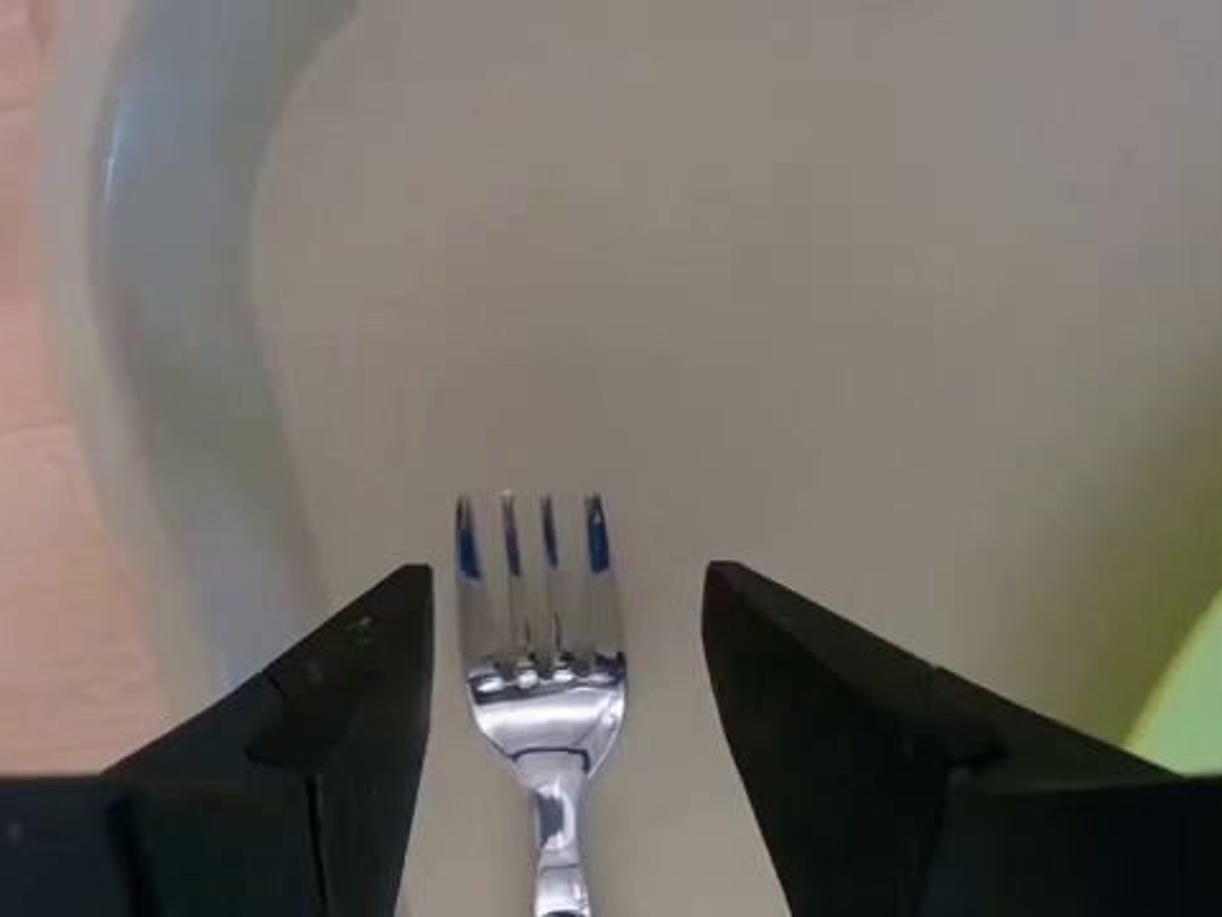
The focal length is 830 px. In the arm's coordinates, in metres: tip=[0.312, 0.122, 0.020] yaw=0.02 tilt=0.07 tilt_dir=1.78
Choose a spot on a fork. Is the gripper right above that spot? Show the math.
Fork: at (546, 663)
Going straight down, the gripper lands at: (558, 547)
Offset right in the image ≈ -0.002 m
Offset up in the image ≈ -0.019 m
Image right, in the arm's axes = (cos(yaw), sin(yaw)) = (cos(0.02), sin(0.02)) = (1.000, 0.020)
Image up, in the arm's axes = (-sin(yaw), cos(yaw)) = (-0.020, 1.000)
Move = offset right * image right + offset up * image up = -0.002 * (1.000, 0.020) + (-0.019) * (-0.020, 1.000) = (-0.002, -0.019) m
New position = tip + move = (0.312, 0.122) + (-0.002, -0.019) = (0.310, 0.103) m
Length of the move = sqrt((-0.002)^2 + (-0.019)^2) = 0.019 m
Lined up (within 0.02 m)? 0.019 < 0.02, so yes
